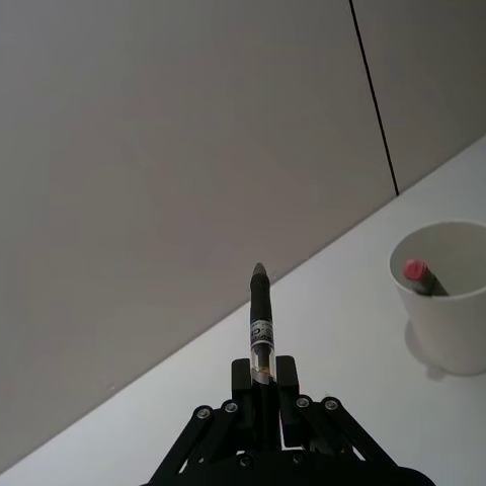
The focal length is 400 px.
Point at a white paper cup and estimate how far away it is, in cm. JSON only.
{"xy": [459, 328], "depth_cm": 29.2}
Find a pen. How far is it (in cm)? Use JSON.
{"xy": [424, 284], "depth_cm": 29.3}
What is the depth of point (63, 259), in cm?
41.2
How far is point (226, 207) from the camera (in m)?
0.470
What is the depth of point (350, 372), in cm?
35.9
